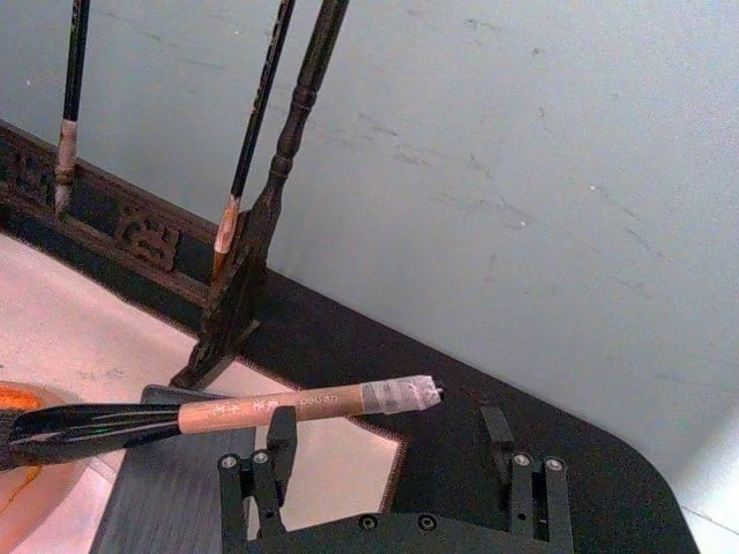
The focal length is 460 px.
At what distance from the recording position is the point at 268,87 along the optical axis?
9.54 inches

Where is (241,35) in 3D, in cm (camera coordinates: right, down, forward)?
(-11.6, -22.6, 42.0)

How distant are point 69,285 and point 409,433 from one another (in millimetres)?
286

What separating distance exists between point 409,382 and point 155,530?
12.0cm

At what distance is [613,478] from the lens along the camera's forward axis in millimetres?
392

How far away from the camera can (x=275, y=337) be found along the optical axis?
1.283 feet

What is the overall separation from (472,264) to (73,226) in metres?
0.331

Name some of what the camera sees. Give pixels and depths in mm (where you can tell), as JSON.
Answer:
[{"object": "inkstone", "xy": [163, 498], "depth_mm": 193}, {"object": "brush", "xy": [267, 406]}]

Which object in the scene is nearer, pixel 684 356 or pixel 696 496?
pixel 684 356

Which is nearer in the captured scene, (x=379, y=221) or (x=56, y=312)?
(x=56, y=312)

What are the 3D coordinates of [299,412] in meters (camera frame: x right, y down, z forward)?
(-0.029, 0.058, 0.193)

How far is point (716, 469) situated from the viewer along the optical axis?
1.451ft

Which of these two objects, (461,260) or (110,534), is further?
(461,260)

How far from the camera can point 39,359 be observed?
0.937 ft

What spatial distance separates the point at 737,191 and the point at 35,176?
52.8 centimetres

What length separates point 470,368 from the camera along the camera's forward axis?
0.461 metres

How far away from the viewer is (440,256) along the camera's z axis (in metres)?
0.443

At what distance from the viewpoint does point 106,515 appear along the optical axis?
181 millimetres
